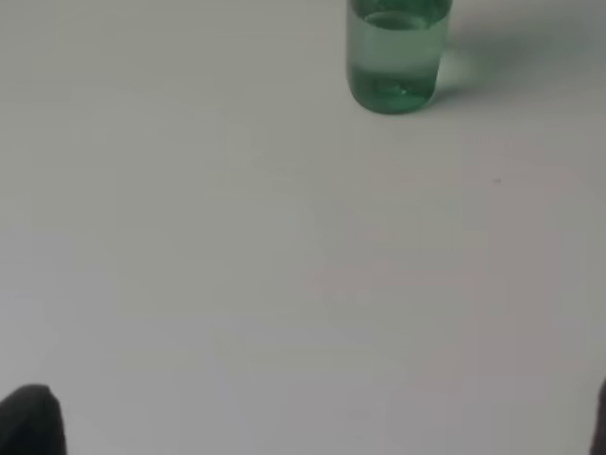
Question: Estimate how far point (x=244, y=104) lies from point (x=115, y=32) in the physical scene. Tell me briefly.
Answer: A straight line from point (x=115, y=32) to point (x=244, y=104) would be 116 millimetres long.

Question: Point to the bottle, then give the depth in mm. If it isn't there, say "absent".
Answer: (x=401, y=12), 455 millimetres

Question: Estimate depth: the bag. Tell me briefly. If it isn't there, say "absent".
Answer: absent

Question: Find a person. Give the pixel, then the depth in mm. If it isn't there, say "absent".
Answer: absent

